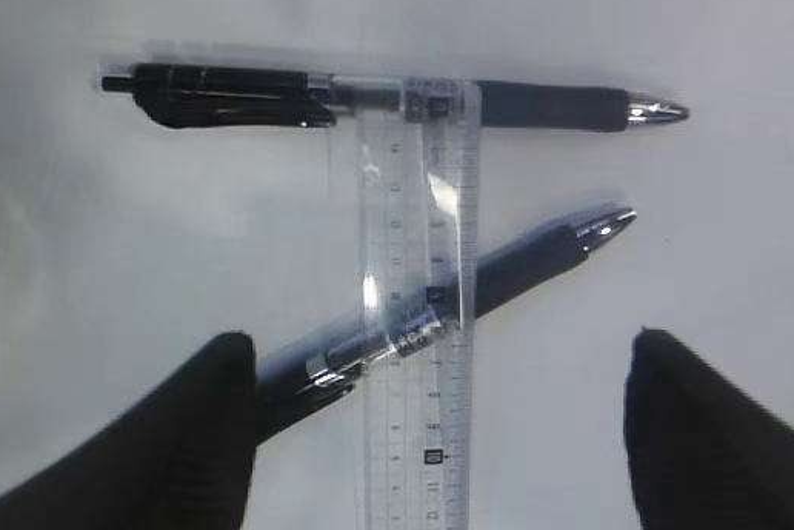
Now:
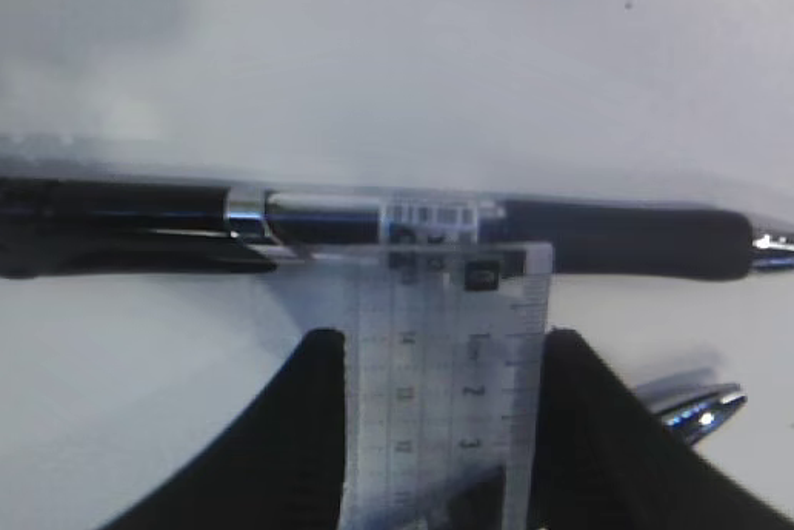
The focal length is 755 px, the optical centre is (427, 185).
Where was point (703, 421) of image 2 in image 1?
[604, 232]
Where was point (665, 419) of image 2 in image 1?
[578, 231]
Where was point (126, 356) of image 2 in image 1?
[238, 187]
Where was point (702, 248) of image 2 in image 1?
[597, 108]
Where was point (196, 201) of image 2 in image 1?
[287, 77]
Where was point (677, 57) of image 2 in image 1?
out of view
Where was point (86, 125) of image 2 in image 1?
[221, 34]
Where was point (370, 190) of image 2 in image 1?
[393, 77]
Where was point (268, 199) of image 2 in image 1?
[332, 79]
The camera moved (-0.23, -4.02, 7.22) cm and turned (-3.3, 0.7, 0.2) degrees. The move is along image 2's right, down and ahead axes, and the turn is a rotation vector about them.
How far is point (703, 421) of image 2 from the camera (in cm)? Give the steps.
In image 1: (604, 232)
Lens distortion: small
With the camera's turn undone = (604, 232) rotated by (3.3, -0.7, -0.2) degrees = (594, 188)
Shift in y = 188 - 421 = -233 px
Pixels from centre = 188 - 185 = 3 px
Depth = (focal length × move down - pixels from centre × move ahead) / shift = (755 × (-4.02) - 3 × 7.22) / (-233) = (-3035.1 - 21.66) / (-233) = -3056.76 / (-233) = 13.1 cm
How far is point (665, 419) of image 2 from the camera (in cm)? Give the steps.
In image 1: (578, 231)
Lens distortion: small
With the camera's turn undone = (578, 231) rotated by (3.3, -0.7, -0.2) degrees = (568, 187)
Shift in y = 187 - 419 = -232 px
Pixels from centre = 187 - 185 = 2 px
Depth = (focal length × move down - pixels from centre × move ahead) / shift = (755 × (-4.02) - 2 × 7.22) / (-232) = (-3035.1 - 14.44) / (-232) = -3049.54 / (-232) = 13.1 cm
